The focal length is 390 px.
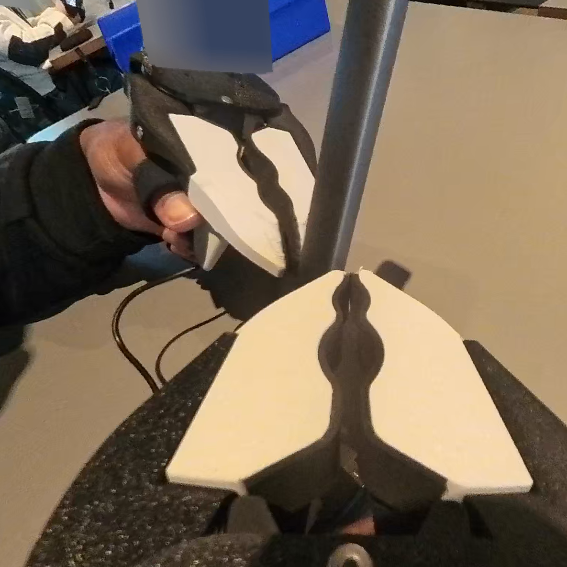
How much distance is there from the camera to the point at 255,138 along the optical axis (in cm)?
20.6

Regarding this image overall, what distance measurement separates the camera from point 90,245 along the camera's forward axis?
305 mm

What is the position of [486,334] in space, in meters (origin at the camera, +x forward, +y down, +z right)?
(0.177, 0.025, 0.102)

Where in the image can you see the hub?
(355, 117)

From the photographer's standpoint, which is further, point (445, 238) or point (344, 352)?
point (445, 238)

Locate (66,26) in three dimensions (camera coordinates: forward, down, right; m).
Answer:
(1.722, -1.003, -0.819)

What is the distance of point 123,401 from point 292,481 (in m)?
0.209

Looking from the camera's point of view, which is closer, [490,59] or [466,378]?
[466,378]

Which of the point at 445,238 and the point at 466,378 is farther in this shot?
the point at 445,238

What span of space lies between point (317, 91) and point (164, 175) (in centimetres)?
31.4

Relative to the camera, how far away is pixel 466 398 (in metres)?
0.071

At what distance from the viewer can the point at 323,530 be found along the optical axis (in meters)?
0.154

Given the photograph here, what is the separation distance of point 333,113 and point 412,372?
92 millimetres

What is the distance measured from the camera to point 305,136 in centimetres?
22.9

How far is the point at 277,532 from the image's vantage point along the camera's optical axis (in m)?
0.055

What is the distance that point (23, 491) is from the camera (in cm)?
23.7

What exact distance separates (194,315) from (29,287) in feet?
0.466

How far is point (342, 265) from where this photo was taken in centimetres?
14.3
